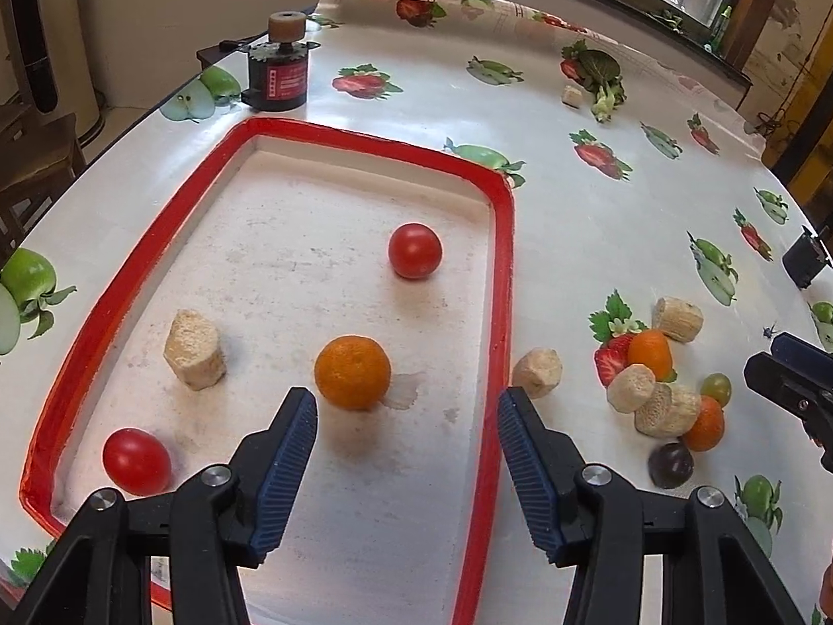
**The green fruit at pixel (x=718, y=386) is the target. Which way does the orange at pixel (x=354, y=371) have to move in the image to reach it, right or left?**
right

**Is the orange at pixel (x=354, y=371) too wide to be grasped by fingers that can open only to 2 cm? Answer yes or no.**
Yes

